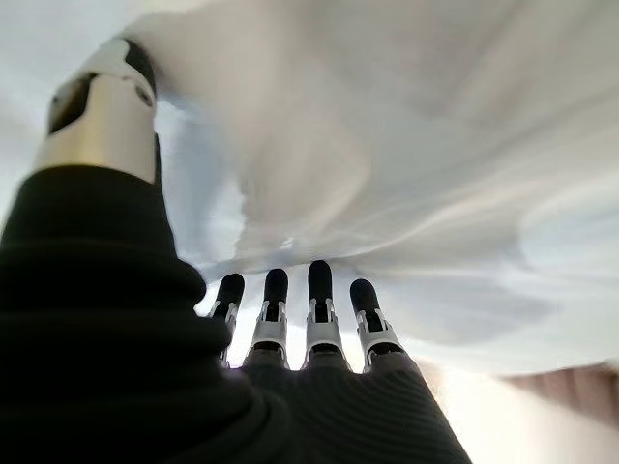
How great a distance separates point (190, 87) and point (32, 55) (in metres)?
0.055

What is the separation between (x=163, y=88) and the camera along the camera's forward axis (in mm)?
113

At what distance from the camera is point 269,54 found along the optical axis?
0.344ft

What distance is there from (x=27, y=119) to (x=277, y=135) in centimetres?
10.5

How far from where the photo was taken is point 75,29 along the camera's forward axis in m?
0.094

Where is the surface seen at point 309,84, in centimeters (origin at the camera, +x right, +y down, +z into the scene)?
(1.0, -5.9, 11.0)

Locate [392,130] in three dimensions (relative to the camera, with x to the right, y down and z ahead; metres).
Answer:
(0.045, -0.045, 0.120)

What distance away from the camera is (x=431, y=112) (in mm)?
114

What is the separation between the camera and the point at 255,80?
112mm

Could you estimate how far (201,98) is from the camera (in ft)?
0.381

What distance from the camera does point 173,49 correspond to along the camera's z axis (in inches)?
4.06

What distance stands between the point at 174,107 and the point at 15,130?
2.80 inches

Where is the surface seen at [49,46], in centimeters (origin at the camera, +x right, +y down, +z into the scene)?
(-8.2, -6.7, 9.8)

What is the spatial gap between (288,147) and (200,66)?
46 millimetres

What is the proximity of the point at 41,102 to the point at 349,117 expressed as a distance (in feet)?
0.408

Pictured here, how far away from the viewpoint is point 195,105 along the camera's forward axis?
0.118m

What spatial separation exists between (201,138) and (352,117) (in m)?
0.066

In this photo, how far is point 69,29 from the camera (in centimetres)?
9.4
